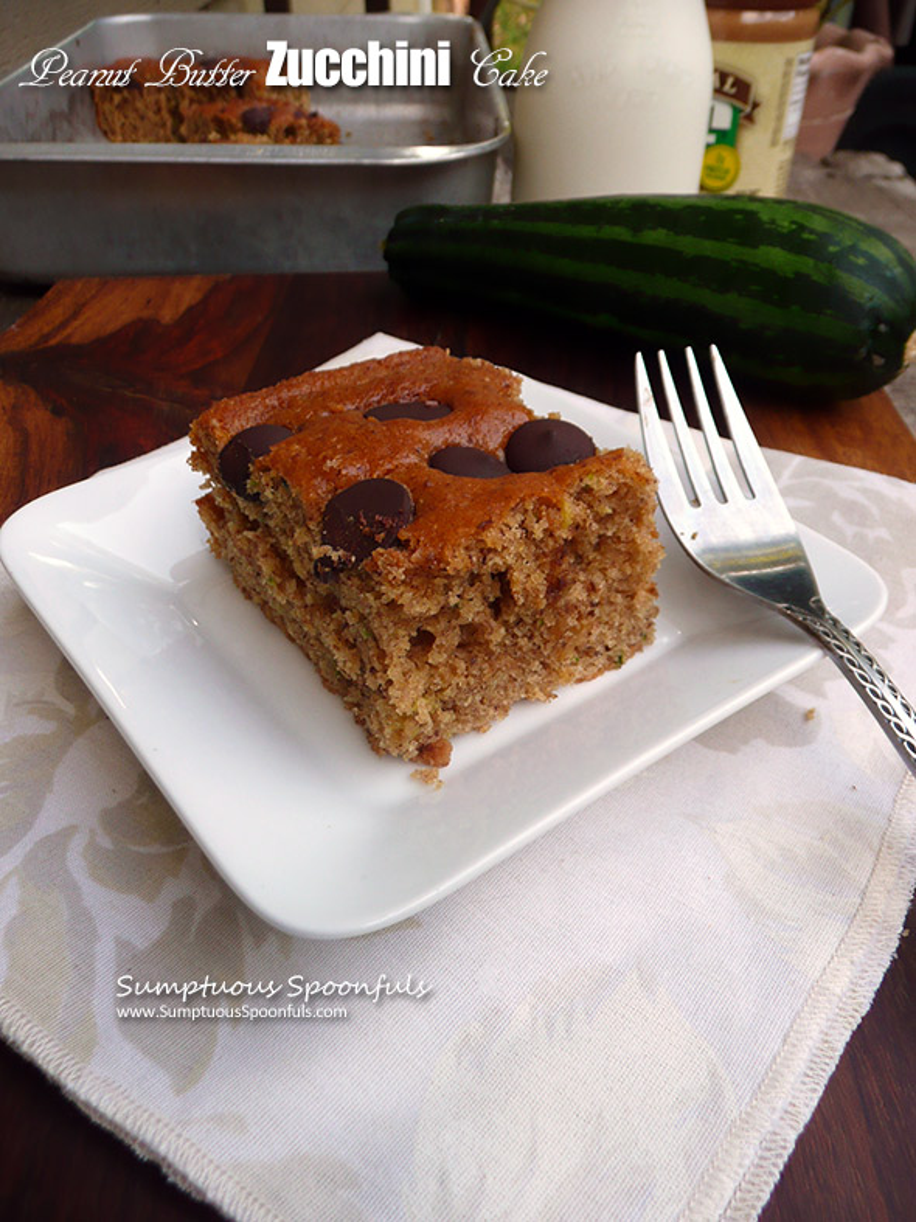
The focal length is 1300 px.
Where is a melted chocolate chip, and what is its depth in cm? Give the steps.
Position in the image: (364, 520)
Endpoints: (315, 564), (402, 485)
Apparent size = √((402 - 315)² + (564 - 485)²) = 118 px
True size ≈ 2.1 cm
Distance = focal length × true size / apparent size = 1300 × 2.1 / 118 = 23.1 cm
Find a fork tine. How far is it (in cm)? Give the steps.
Position in the image: (659, 446)
Endpoints: (637, 353), (677, 513)
Apparent size = √((677 - 637)² + (513 - 353)²) = 165 px
True size ≈ 3.5 cm
Distance = focal length × true size / apparent size = 1300 × 3.5 / 165 = 27.6 cm
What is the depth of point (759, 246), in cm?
35.8
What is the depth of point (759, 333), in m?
0.360
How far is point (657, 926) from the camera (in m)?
0.219
